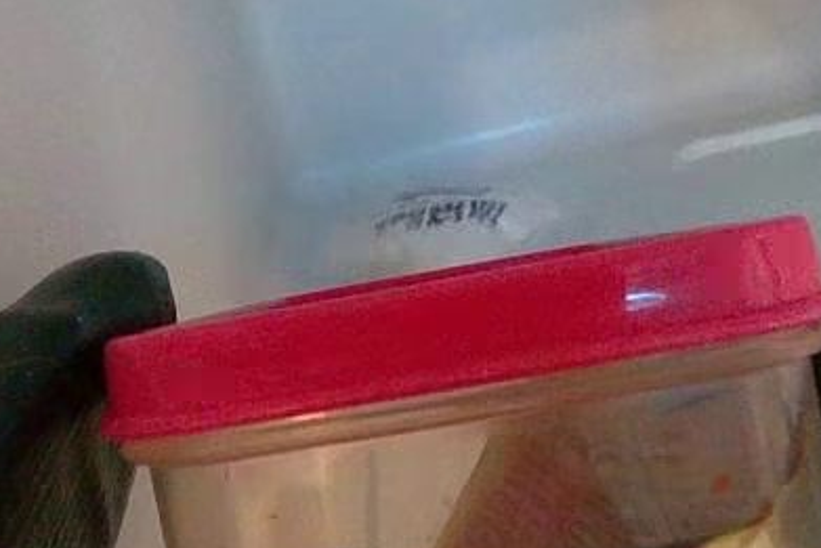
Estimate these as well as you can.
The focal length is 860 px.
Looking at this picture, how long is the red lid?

roughly 0.059 m

